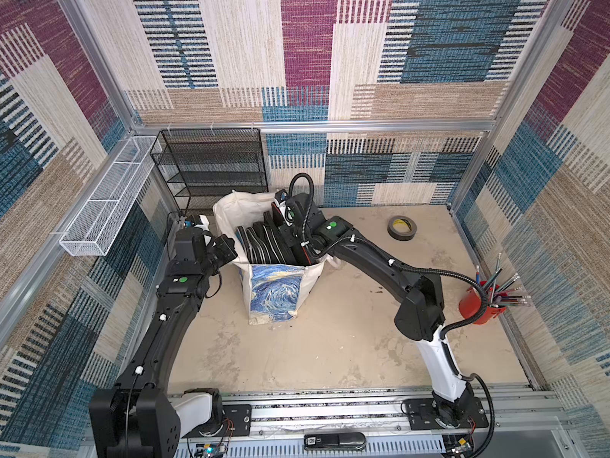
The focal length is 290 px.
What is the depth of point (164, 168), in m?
1.097
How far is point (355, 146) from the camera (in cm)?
105.3
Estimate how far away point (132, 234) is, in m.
0.955
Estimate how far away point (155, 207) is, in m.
1.118
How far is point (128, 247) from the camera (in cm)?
93.0
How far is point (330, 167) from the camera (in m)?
1.115
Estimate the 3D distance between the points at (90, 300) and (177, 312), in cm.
42.7
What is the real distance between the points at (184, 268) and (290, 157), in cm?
63.1
